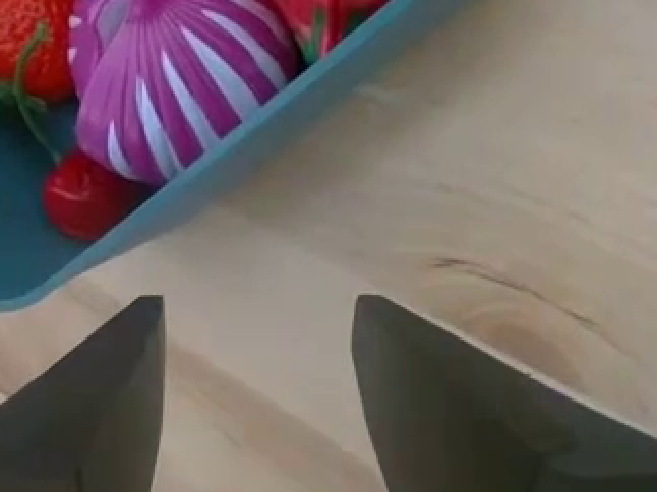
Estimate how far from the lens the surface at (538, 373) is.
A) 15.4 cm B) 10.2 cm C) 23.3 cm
A) 15.4 cm
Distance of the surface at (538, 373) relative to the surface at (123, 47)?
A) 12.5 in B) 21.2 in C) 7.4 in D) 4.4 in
D) 4.4 in
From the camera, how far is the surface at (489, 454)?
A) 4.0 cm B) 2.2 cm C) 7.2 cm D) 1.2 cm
C) 7.2 cm
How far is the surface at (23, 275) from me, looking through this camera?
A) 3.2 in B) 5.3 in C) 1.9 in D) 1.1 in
B) 5.3 in
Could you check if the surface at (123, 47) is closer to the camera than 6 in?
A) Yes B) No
A) Yes
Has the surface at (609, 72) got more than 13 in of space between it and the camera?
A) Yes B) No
B) No
